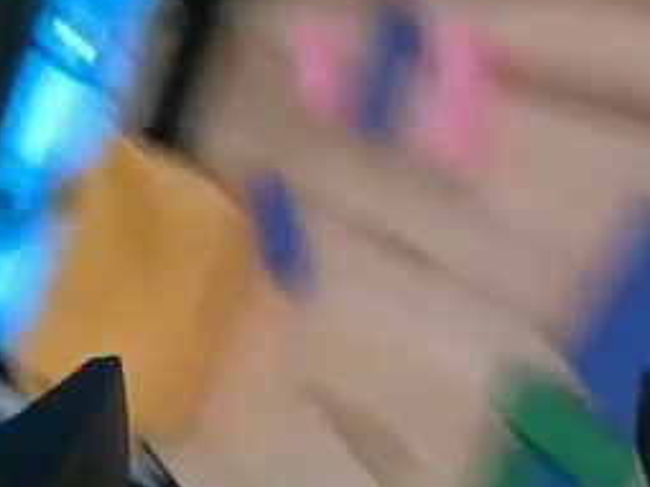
[INFO] closest to lens, point 426,427 or point 347,286: Point 426,427
[INFO] more remote of point 192,373 and point 610,210: Point 192,373
[INFO] dist point 391,192 to point 263,11: 23 centimeters
[INFO] d(point 205,253, point 610,210): 28 centimeters
[INFO] point 205,253 camera range: 55 centimeters
[INFO] distance from camera to point 391,192: 47 centimeters
[INFO] point 263,11 distance to camera: 63 centimeters
